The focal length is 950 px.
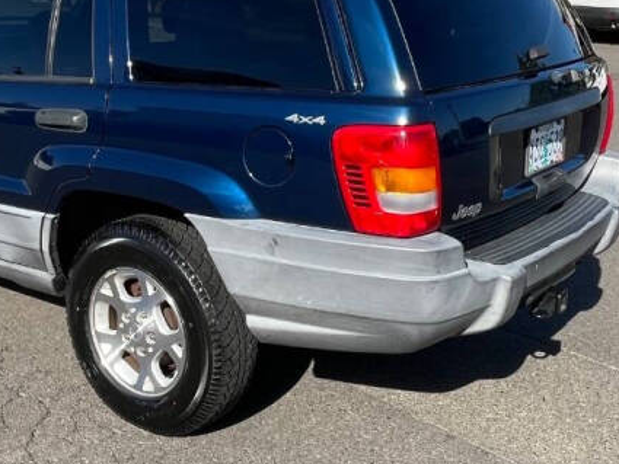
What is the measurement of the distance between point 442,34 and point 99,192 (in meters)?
1.30

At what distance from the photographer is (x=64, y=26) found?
3490mm

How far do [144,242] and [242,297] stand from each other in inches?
15.6

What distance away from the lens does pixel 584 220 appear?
3.73 metres

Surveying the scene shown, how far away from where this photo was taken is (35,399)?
3.60 metres

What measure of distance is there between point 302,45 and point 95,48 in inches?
33.9

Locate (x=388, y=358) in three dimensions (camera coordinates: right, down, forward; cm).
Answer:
(32, 53, 412)

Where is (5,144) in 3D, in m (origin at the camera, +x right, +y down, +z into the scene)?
(-1.18, -0.34, 3.55)

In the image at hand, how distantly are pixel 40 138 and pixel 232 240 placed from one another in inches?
36.7

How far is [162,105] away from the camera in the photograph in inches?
123

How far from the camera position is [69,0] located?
351 centimetres

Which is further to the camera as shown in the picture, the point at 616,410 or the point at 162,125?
the point at 616,410

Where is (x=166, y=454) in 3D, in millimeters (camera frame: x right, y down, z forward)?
(-495, 763, 3284)

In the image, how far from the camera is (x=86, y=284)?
3.45 m

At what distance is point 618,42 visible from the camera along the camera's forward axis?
17.5 m

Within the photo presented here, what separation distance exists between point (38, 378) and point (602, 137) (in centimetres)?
255

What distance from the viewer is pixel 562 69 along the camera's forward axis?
3675 mm

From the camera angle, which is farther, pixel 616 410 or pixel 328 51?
pixel 616 410

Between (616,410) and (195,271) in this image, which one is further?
(616,410)

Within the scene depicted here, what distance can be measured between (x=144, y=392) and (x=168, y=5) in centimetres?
139

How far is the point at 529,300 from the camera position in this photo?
3.40m
